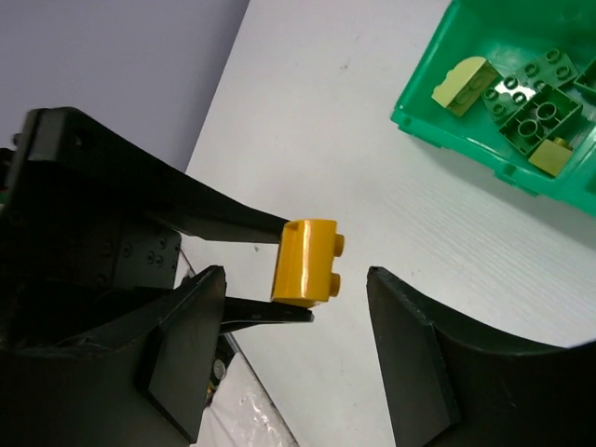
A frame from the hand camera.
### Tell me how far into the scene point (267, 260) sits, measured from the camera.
20.5 in.

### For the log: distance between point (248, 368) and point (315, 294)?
That's roughly 17.3 in.

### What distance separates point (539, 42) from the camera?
Close to 11.6 in.

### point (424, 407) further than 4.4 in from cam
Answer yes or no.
no

